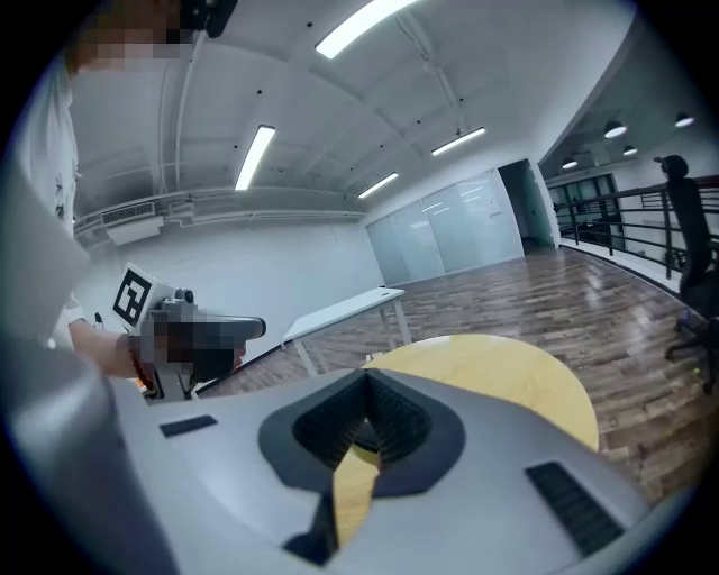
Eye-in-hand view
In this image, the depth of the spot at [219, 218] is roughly 270.4 centimeters.
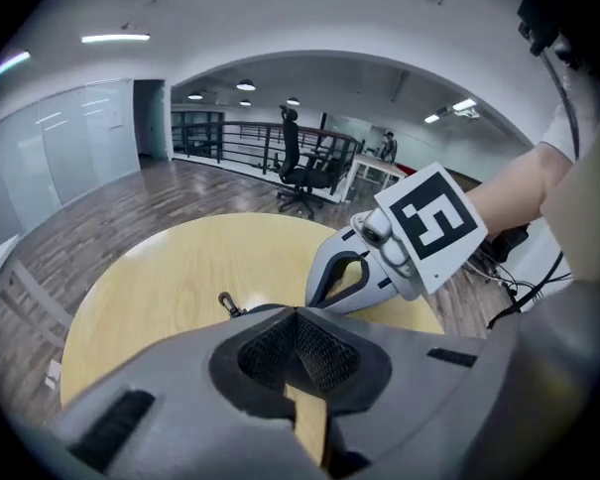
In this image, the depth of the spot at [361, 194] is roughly 291.6 centimeters.
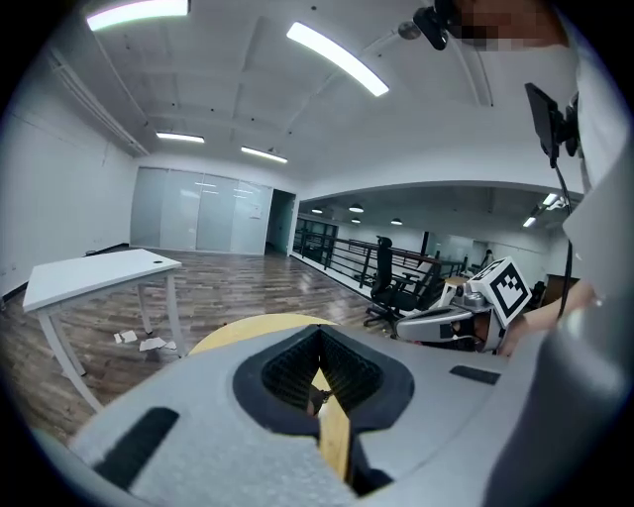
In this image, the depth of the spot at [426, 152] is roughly 188.9 centimeters.
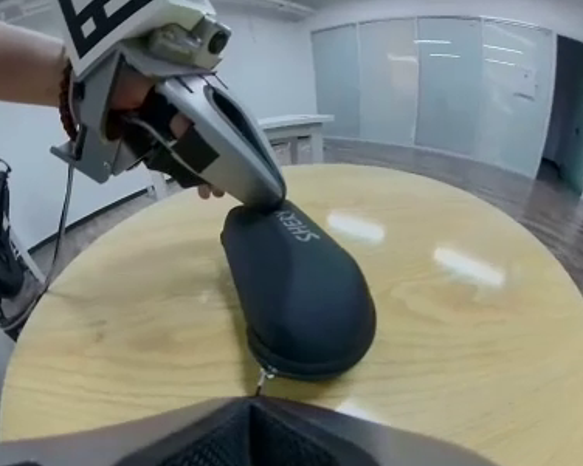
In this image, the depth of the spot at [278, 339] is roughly 11.0 centimeters.
